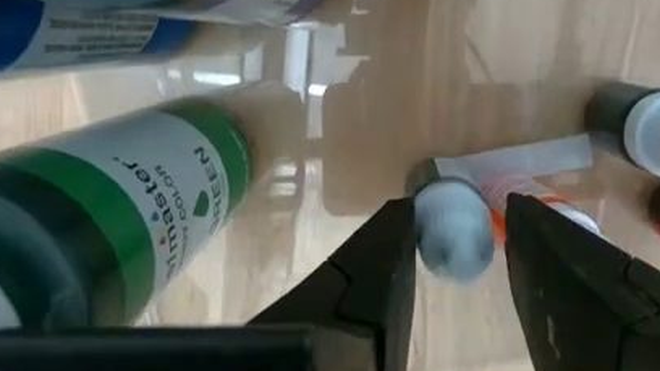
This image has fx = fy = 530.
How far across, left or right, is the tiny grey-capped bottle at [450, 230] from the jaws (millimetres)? Left: 2 millimetres
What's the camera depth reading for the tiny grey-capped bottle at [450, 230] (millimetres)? About 96 millimetres
